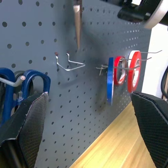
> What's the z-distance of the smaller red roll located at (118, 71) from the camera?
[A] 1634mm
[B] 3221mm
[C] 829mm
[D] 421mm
[D] 421mm
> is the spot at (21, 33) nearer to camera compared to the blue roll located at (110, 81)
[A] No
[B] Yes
[B] Yes
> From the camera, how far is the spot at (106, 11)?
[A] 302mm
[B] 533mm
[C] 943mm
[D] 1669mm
[A] 302mm
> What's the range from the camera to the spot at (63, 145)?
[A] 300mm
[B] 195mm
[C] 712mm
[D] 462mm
[A] 300mm
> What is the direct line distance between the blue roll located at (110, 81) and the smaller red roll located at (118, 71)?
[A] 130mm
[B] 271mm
[A] 130mm
